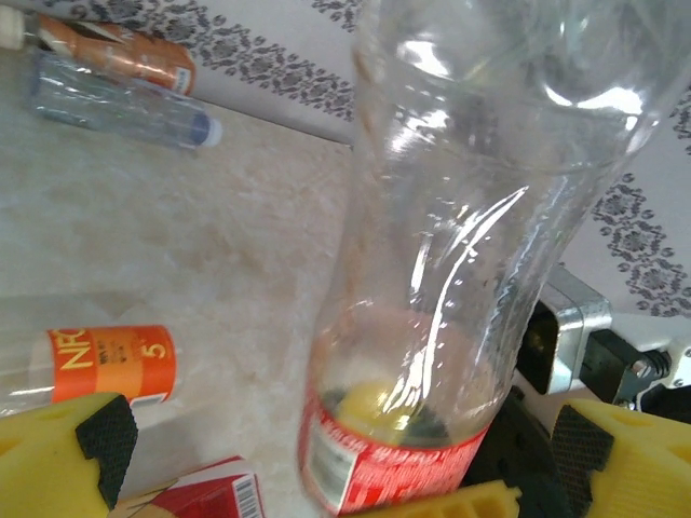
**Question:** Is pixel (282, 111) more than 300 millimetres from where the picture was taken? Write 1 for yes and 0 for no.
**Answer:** 1

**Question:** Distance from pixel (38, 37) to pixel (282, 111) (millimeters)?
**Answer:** 341 millimetres

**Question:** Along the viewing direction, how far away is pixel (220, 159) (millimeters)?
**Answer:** 514 millimetres

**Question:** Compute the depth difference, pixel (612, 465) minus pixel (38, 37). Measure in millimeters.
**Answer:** -278 millimetres

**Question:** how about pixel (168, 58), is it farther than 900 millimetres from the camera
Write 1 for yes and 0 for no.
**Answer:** 0

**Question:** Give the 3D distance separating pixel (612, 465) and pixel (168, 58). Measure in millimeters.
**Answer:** 473 millimetres

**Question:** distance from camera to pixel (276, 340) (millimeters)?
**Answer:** 466 millimetres

